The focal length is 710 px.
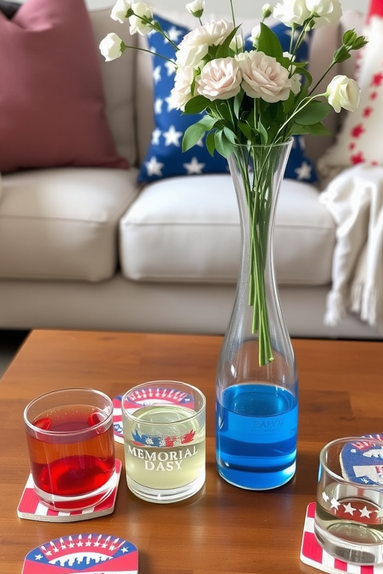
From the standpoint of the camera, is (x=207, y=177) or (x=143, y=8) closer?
(x=143, y=8)

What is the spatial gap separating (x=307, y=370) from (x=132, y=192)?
1.05 m

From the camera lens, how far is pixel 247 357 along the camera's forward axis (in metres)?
0.79

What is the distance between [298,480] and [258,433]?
90 mm

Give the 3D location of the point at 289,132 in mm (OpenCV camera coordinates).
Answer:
(99, -155, 718)

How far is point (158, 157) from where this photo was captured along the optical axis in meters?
2.08

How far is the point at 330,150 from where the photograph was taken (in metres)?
2.15

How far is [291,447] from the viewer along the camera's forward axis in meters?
0.80

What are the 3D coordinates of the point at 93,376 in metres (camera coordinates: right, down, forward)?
(-0.15, 0.14, 1.06)

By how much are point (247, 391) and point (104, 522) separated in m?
0.21

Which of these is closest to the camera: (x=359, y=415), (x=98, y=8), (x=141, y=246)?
(x=359, y=415)

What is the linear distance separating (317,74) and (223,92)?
1.61 metres

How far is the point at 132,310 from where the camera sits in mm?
1861

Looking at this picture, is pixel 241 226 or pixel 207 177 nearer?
pixel 241 226

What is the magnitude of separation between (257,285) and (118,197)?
46.6 inches

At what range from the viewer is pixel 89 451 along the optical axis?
2.48 ft

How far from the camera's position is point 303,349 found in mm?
1149

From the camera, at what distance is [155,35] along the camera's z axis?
2083 millimetres

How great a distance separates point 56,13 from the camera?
206cm

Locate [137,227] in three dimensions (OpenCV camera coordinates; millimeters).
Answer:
(-134, -146, 1762)

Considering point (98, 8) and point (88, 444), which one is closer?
point (88, 444)

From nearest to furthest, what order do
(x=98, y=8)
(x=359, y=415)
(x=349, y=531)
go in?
(x=349, y=531) < (x=359, y=415) < (x=98, y=8)

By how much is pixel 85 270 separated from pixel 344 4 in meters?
1.53
